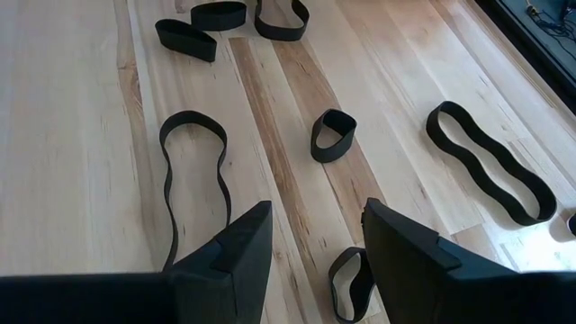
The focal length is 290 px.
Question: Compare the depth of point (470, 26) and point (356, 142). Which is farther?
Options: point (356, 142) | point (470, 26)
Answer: point (470, 26)

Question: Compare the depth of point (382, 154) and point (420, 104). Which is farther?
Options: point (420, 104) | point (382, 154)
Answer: point (420, 104)

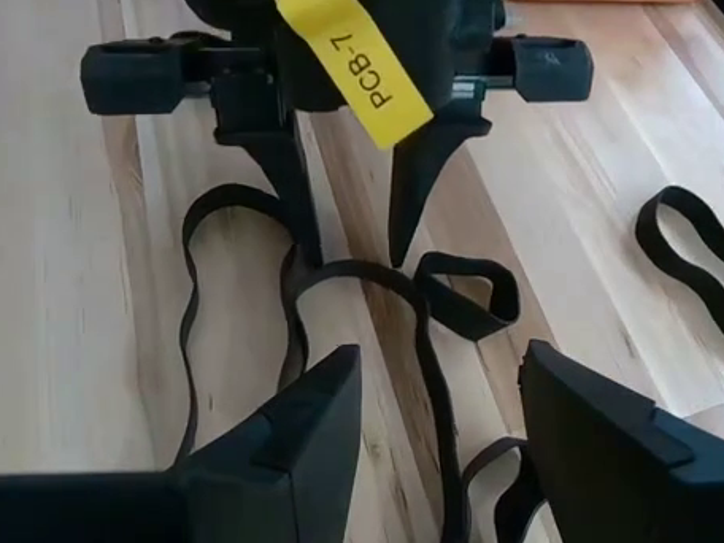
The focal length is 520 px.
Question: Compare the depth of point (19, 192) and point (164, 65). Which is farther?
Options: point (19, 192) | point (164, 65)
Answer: point (19, 192)

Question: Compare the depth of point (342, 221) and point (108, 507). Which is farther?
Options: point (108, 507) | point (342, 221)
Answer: point (342, 221)

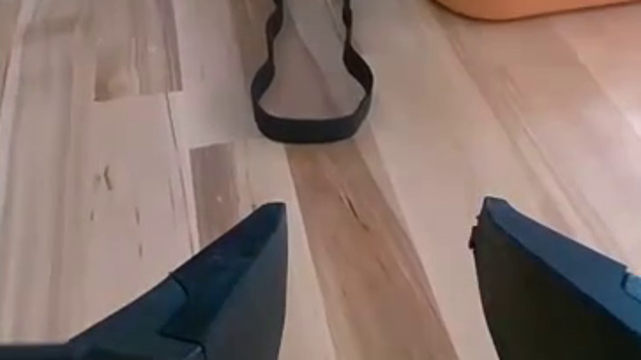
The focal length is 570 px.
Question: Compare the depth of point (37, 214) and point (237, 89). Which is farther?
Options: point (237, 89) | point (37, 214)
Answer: point (237, 89)

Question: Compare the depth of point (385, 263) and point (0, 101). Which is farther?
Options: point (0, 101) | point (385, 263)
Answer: point (0, 101)

